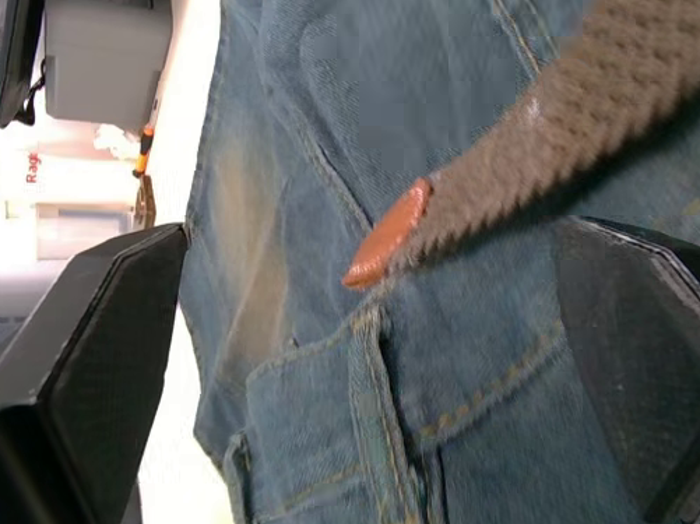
Measured from the camera, the surface at (275, 369) is 217 mm away.
Straight-line distance, the surface at (507, 63) to the surface at (593, 505): 94 mm.
From where the picture was taken, the surface at (562, 203) is about 99 mm away.
